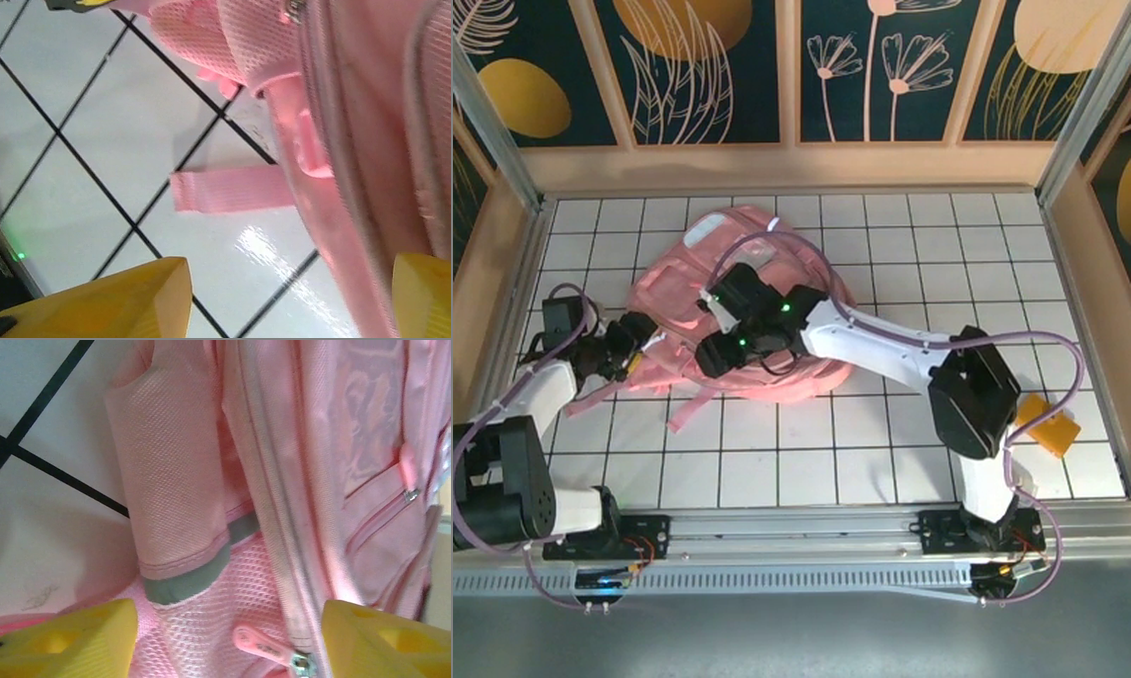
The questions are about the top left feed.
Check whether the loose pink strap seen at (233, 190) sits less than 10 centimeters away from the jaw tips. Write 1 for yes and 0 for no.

0

